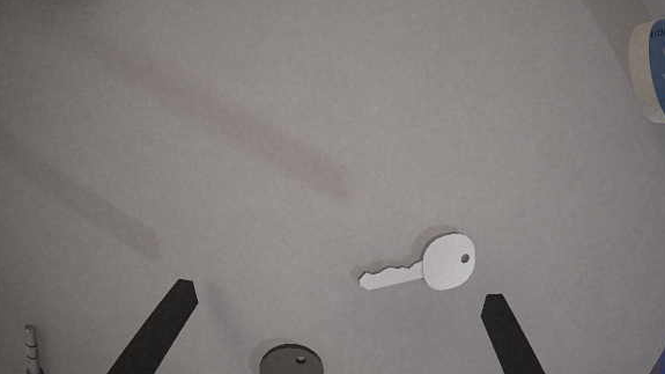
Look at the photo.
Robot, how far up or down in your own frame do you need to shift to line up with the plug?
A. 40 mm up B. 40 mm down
B
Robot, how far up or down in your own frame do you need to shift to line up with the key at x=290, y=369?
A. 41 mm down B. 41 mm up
A
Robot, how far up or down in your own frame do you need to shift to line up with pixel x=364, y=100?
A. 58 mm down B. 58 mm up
B
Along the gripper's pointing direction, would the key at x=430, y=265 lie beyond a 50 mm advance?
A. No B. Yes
A
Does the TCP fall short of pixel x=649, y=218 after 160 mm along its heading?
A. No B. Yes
A
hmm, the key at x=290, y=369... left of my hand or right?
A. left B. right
A
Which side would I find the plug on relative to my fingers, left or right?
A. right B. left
B
